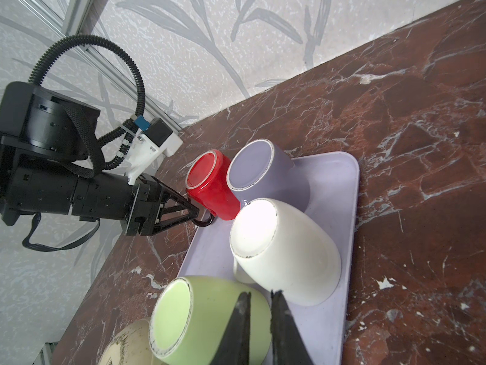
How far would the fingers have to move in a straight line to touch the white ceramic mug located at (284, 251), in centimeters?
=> 7
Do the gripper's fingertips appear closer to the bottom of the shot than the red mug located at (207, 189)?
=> Yes
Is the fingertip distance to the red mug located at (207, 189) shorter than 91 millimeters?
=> No
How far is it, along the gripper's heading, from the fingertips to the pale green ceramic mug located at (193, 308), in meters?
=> 0.05
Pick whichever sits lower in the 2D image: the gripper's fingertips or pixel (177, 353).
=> Pixel (177, 353)
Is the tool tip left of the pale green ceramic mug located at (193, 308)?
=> No
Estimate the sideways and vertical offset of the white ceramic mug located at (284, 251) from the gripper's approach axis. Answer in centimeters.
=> right: 2 / down: 3
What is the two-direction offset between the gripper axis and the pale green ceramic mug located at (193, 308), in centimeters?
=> left: 5 / down: 7
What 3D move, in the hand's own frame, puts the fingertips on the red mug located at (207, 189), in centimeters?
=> left: 7 / down: 6 / forward: 21
